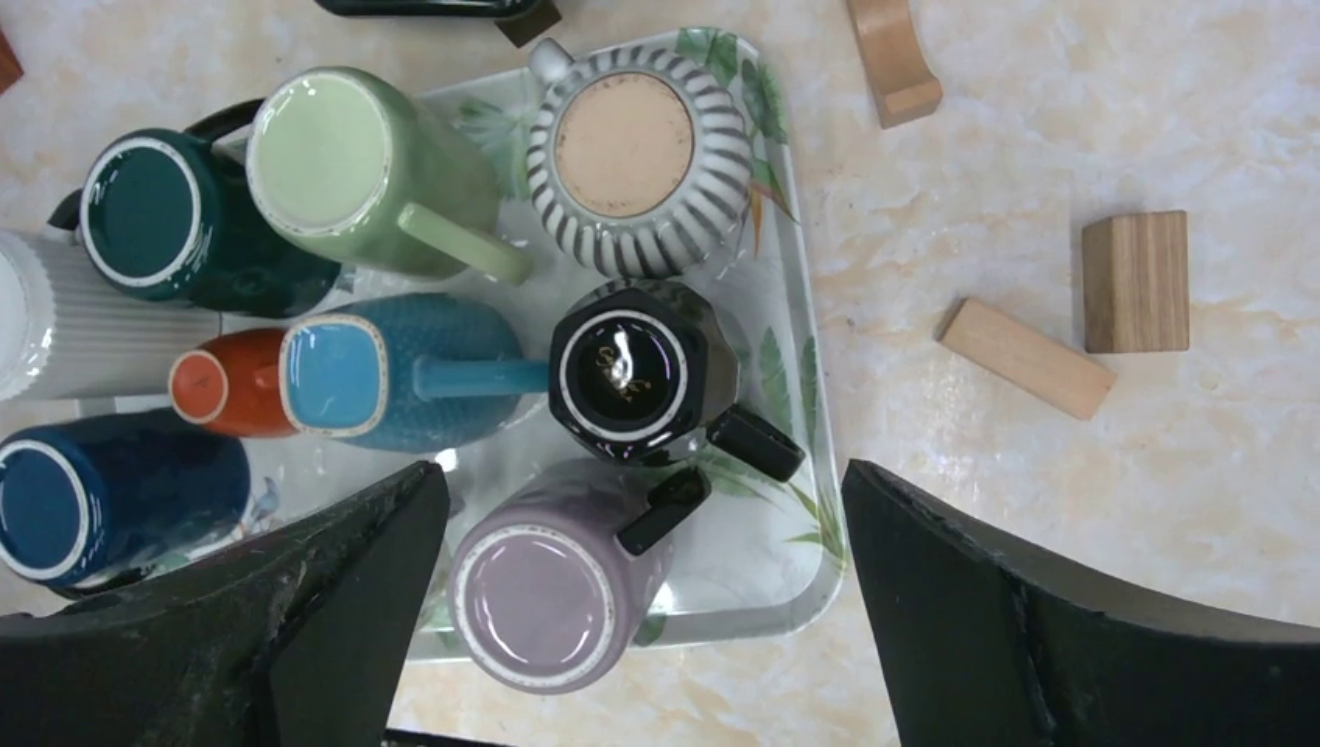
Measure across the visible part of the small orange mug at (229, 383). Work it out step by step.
True size ≈ 5.3 cm
Edges: (224, 334), (235, 435)
Size in pixels = √((235 − 224)² + (435 − 334)²) = 102 px
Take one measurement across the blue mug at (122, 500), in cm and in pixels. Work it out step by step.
True size ≈ 8.2 cm
Edges: (111, 416), (132, 569)
Size in pixels = √((132 − 111)² + (569 − 416)²) = 154 px
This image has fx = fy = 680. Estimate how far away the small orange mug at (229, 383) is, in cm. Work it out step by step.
Depth = focal length × true size ÷ size in pixels = 680 × 5.3 ÷ 102 = 35.3 cm
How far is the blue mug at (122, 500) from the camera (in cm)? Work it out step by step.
Depth = focal length × true size ÷ size in pixels = 680 × 8.2 ÷ 154 = 36.2 cm
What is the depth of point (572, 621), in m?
0.28
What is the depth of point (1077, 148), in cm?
31.5
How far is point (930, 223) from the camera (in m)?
0.33
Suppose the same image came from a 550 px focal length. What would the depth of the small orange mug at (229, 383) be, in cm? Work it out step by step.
Depth = focal length × true size ÷ size in pixels = 550 × 5.3 ÷ 102 = 28.6 cm
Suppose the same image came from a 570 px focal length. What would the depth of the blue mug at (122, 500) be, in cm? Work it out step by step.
Depth = focal length × true size ÷ size in pixels = 570 × 8.2 ÷ 154 = 30.4 cm
